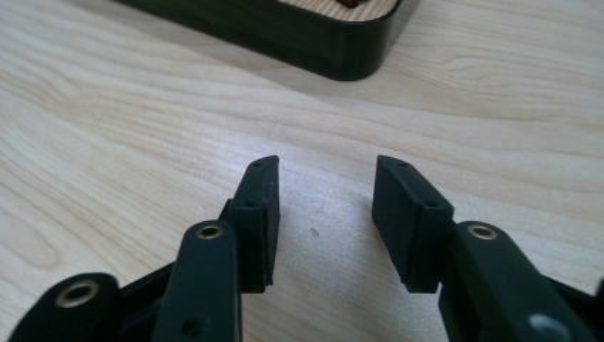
the tray at (314, 43) depth from viewpoint: 132 millimeters
the spot at pixel (315, 221) depth (from camera): 111 millimeters
proximity winner the spot at pixel (314, 319) vs the spot at pixel (522, 161): the spot at pixel (314, 319)
viewer distance to the spot at pixel (489, 292): 52 millimeters
more distant: the spot at pixel (69, 44) or the spot at pixel (392, 207): the spot at pixel (69, 44)
the spot at pixel (111, 114) depth from viewpoint: 138 millimeters
